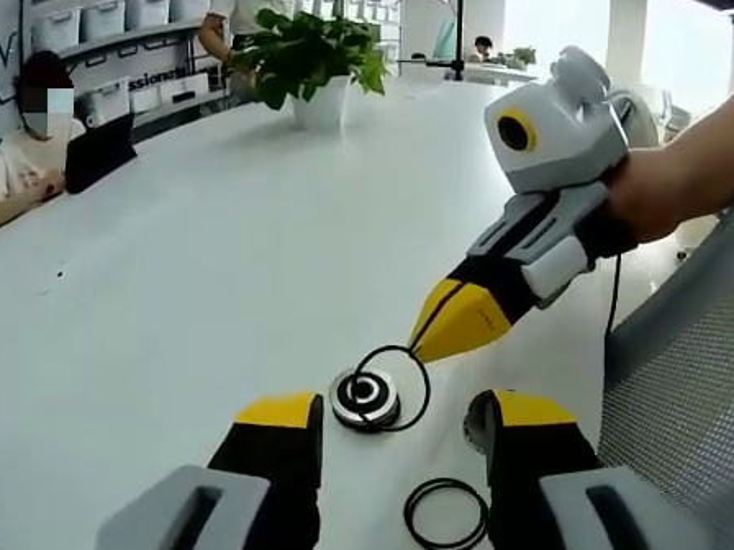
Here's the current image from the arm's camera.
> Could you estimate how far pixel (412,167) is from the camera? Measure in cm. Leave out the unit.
54
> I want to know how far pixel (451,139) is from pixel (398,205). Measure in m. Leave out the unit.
0.33
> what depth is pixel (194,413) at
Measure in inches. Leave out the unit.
8
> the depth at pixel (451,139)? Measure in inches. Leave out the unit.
26
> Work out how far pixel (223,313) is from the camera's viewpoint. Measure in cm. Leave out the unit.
29
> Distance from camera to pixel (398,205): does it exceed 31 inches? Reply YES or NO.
NO.
